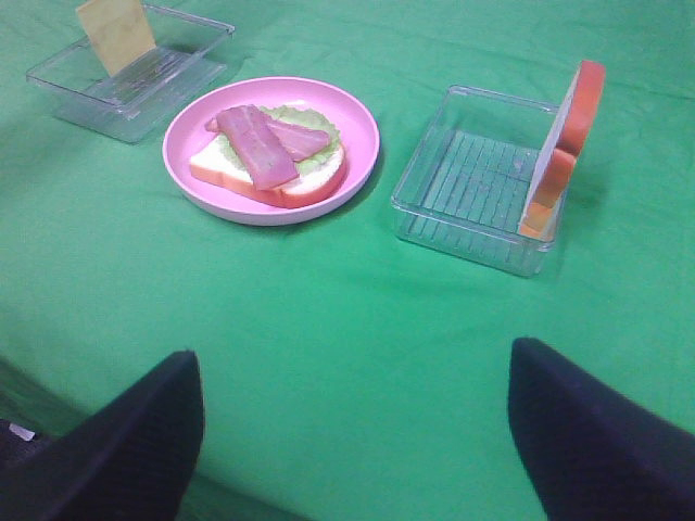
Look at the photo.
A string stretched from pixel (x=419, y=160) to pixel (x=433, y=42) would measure 10.1 inches.
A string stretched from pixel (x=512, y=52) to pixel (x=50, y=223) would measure 21.8 inches.
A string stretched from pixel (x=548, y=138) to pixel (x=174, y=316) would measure 13.8 inches.
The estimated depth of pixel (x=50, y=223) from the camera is 19.1 inches.
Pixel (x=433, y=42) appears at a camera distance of 27.5 inches.
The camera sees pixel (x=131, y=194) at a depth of 20.1 inches.
